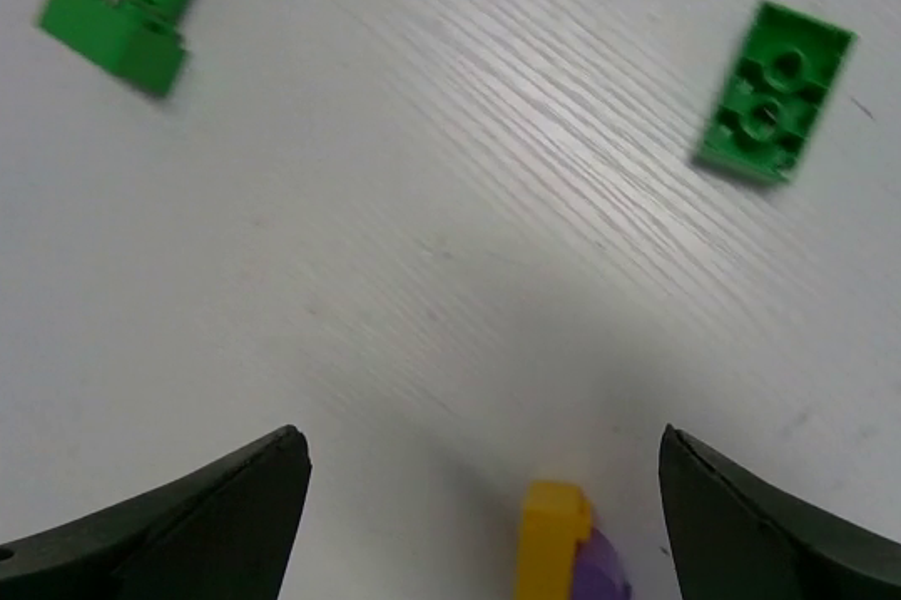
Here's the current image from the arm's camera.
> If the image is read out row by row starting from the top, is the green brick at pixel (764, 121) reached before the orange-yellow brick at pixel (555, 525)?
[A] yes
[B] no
A
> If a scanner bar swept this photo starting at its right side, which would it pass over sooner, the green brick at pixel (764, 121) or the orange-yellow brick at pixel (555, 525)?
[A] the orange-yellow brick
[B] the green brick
B
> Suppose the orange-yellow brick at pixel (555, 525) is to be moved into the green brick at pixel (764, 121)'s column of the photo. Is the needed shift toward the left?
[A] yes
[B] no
B
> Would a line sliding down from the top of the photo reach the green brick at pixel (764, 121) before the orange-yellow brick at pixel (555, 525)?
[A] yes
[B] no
A
